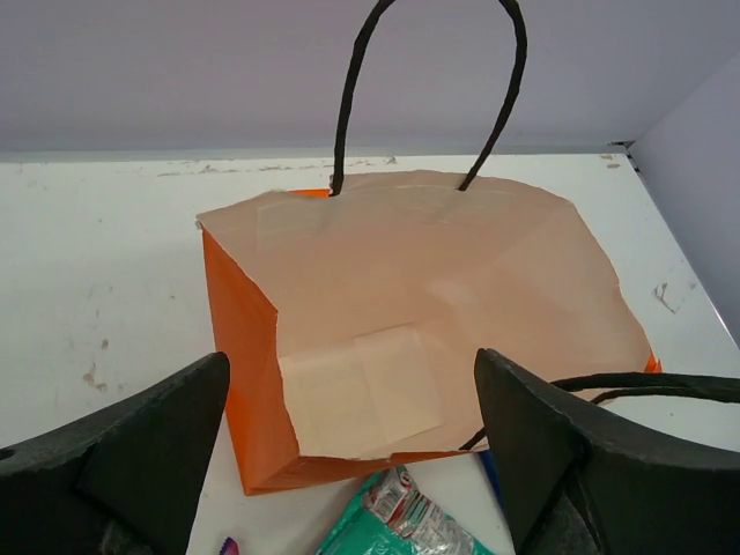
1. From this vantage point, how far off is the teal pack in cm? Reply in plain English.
That's 37.8 cm.
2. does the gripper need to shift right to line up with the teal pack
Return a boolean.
true
